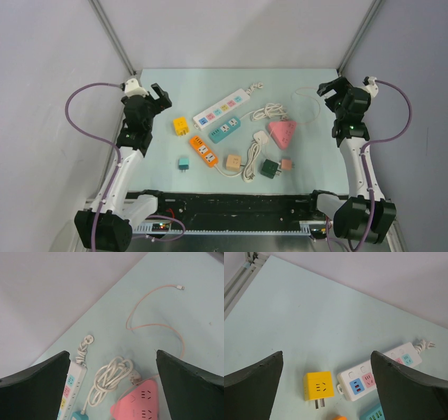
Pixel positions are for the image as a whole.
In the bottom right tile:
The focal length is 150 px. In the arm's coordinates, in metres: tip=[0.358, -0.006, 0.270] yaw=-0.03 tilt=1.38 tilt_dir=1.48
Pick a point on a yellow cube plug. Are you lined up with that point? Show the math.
Yellow cube plug: at (318, 385)
Spot straight below the gripper: (296, 392)
Error right in the image ≈ 0.042 m
Error up in the image ≈ 0.008 m
Image right, in the arm's axes = (cos(yaw), sin(yaw)) = (cos(-0.03), sin(-0.03)) = (1.000, -0.030)
Image up, in the arm's axes = (-sin(yaw), cos(yaw)) = (0.030, 1.000)
Move = error right * image right + error up * image up = 0.042 * (1.000, -0.030) + 0.008 * (0.030, 1.000) = (0.042, 0.007) m
New position = tip + move = (0.358, -0.006) + (0.042, 0.007) = (0.400, 0.001) m
Distance to move = sqrt(0.042^2 + 0.007^2) = 0.043 m
Lined up (within 0.02 m)? 0.043 >= 0.02, so no
